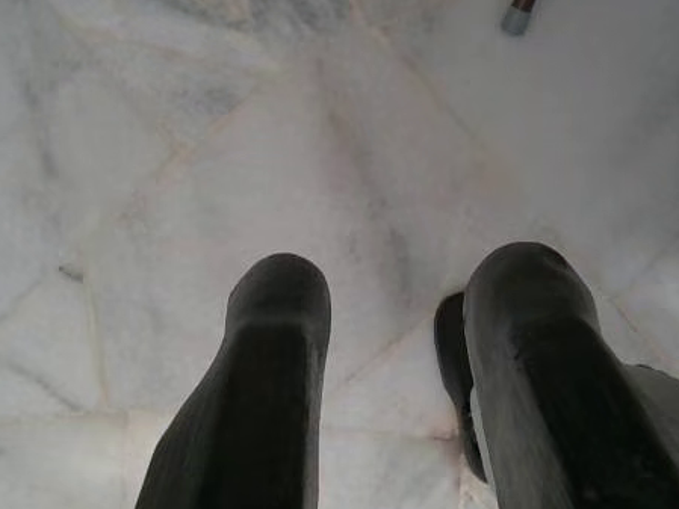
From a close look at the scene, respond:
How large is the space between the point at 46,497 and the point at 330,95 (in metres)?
0.513

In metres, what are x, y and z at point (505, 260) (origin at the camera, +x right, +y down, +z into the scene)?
(0.025, 0.001, 0.094)

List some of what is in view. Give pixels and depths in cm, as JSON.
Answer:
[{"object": "white marble floor", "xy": [93, 124], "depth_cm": 65.6}]

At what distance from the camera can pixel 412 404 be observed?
60.9cm

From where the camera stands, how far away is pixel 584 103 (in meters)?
0.598

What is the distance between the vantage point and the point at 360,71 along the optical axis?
24.47 inches

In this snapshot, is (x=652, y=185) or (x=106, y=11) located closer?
(x=652, y=185)

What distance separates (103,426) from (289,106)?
0.382m

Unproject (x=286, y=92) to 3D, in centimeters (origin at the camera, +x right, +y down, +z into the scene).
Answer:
(-5.3, -16.3, 63.0)

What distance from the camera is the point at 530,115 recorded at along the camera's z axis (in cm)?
60.2

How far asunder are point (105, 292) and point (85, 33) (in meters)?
0.272

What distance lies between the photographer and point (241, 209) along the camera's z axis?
2.079 feet

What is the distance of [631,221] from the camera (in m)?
0.591

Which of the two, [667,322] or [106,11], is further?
[106,11]

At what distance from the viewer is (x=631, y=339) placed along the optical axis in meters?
0.590

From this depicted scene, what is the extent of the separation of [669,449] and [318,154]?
57.9 cm

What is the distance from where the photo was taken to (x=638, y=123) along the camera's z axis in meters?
0.593
